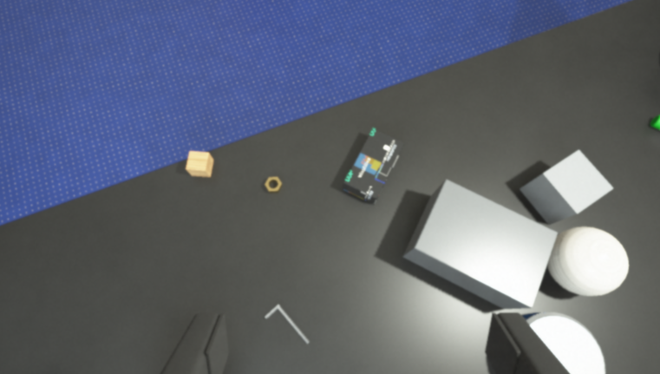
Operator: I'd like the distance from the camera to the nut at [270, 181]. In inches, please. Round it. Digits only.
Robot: 17
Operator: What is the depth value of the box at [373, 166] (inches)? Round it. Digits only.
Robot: 17
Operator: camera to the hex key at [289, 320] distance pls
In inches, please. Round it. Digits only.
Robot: 15
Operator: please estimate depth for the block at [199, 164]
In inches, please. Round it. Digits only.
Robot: 17
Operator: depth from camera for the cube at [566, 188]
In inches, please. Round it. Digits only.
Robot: 15
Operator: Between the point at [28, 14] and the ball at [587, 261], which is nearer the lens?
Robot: ball at [587, 261]
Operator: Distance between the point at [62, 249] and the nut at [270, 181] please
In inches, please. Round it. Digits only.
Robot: 9
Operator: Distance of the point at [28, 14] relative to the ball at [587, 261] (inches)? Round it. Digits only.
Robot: 76
